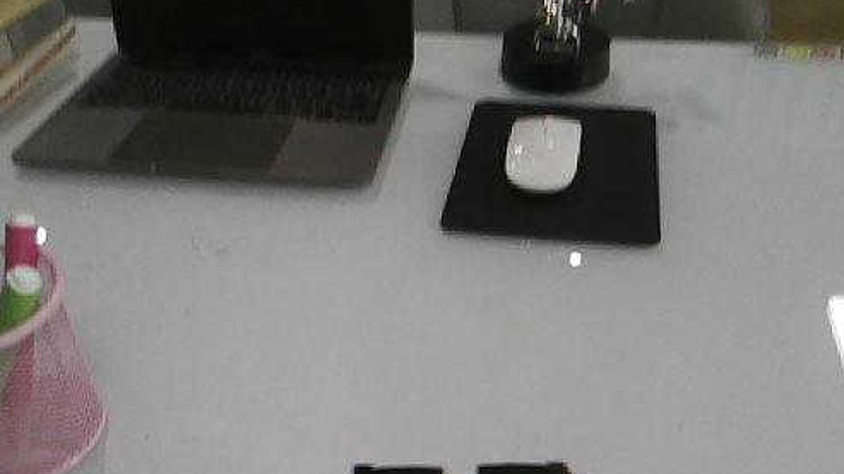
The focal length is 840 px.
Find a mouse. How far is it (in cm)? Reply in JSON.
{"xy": [545, 142], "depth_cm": 68.4}
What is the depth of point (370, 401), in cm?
50.0
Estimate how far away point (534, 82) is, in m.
0.80
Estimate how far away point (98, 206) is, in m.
0.67
